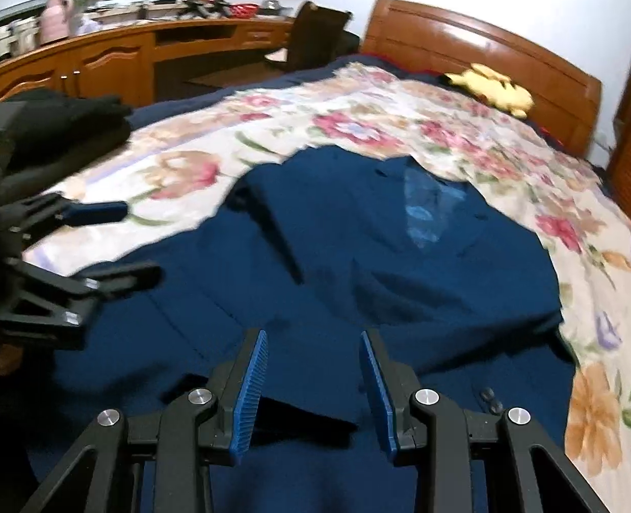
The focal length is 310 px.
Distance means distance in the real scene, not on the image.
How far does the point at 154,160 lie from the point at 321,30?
3.834 feet

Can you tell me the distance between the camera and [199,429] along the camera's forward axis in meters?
0.063

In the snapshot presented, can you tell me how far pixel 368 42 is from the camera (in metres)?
1.523

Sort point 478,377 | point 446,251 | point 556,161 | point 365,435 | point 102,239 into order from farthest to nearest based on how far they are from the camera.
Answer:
point 556,161 > point 446,251 > point 102,239 > point 478,377 > point 365,435

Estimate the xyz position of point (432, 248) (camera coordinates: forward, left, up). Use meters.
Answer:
(0.373, -0.144, 0.010)

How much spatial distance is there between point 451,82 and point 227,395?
170.4cm

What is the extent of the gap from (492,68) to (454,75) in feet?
0.728

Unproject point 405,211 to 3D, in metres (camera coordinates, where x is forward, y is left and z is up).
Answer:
(0.432, -0.127, 0.063)

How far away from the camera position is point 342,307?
0.280 meters

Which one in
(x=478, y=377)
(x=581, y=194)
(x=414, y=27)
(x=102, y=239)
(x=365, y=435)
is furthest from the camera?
(x=414, y=27)

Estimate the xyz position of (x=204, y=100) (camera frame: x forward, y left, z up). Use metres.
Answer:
(0.774, 0.311, 0.437)

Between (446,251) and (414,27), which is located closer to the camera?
(446,251)

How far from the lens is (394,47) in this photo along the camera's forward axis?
1464 millimetres

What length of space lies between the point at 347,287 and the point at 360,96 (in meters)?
0.987

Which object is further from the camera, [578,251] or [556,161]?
[556,161]

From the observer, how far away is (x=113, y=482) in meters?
0.042

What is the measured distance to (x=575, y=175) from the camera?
920 millimetres

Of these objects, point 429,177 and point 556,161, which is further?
point 556,161

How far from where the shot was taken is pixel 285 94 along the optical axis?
92.8cm

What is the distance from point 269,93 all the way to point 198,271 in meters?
0.816

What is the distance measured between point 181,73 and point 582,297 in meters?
1.634

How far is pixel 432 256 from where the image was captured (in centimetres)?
36.0

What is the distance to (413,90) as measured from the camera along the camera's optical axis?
50.42 inches
